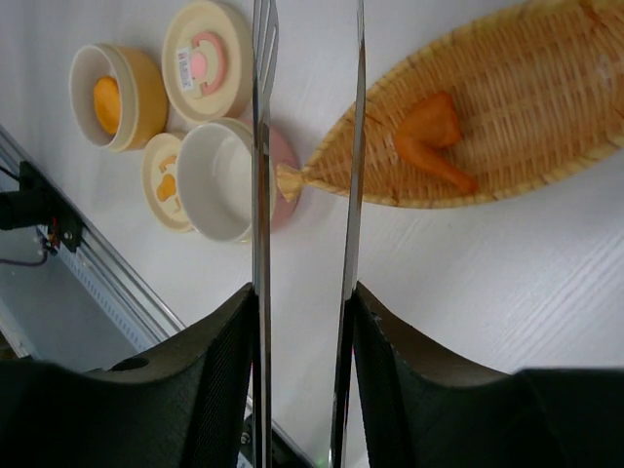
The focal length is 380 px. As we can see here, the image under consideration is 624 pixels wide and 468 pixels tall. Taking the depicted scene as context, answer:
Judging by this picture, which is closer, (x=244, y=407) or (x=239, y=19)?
(x=244, y=407)

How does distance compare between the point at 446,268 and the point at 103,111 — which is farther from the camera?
the point at 103,111

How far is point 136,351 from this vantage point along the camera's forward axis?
61.0 cm

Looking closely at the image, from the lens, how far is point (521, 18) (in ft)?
0.72

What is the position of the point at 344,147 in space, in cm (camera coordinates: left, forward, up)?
(-2.5, 29.0, 6.8)

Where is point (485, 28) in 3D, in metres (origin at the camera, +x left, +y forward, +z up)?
(-0.106, 0.231, 0.128)

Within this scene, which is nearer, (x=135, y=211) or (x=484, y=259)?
(x=484, y=259)

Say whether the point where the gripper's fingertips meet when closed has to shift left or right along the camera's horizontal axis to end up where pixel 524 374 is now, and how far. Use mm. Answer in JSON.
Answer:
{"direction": "right", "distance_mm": 23}

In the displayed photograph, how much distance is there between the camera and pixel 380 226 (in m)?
0.32

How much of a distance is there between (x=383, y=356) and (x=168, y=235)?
1.513 ft

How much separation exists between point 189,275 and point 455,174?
35.9 cm

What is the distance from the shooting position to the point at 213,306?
477 mm

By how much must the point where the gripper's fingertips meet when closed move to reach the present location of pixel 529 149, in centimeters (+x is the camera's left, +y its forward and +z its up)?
(-14.1, 9.0, 7.5)

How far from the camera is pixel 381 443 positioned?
0.268 feet

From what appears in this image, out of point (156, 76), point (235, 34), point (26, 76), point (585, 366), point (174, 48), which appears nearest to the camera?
point (585, 366)

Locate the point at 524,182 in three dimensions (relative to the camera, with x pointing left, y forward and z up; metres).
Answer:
(-0.129, 0.230, 0.033)

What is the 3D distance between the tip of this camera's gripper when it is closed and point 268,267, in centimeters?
25.2

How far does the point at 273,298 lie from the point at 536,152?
0.28m

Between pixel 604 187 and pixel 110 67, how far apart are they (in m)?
0.47

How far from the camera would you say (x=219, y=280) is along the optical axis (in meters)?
0.46

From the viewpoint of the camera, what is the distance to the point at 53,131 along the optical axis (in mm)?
608

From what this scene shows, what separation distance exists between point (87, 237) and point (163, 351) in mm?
637

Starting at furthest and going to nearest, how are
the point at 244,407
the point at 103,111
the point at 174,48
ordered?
1. the point at 103,111
2. the point at 174,48
3. the point at 244,407

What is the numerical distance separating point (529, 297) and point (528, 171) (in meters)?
0.09

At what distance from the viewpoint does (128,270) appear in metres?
0.57

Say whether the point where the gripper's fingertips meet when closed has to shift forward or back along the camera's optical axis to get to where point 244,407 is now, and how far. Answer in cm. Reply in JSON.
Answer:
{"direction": "back", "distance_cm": 3.8}

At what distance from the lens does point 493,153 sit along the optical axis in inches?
9.97
